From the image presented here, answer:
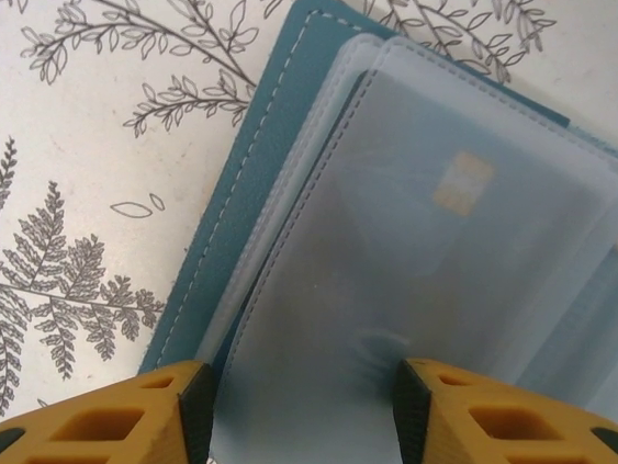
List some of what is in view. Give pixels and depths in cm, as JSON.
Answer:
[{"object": "card holder", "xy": [236, 181], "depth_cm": 9.3}]

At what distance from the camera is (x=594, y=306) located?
93mm

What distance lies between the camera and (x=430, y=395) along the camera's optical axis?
0.074 meters

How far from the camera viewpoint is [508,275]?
0.093m

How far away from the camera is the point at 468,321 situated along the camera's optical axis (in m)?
0.096

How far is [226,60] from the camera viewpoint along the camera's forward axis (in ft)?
0.294

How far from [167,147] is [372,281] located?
5.4 centimetres

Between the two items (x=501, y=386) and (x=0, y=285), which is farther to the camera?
(x=0, y=285)

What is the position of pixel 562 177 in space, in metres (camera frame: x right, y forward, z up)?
(0.052, 0.089, 0.011)

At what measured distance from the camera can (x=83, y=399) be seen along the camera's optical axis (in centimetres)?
7.2

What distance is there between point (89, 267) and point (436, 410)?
0.264ft

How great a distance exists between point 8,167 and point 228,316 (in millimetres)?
60

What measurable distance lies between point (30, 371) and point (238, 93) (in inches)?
3.35

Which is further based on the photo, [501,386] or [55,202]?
[55,202]

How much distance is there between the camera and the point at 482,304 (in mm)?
95

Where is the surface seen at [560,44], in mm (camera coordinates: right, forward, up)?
(51, 87, 38)

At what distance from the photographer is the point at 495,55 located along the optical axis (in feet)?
0.287
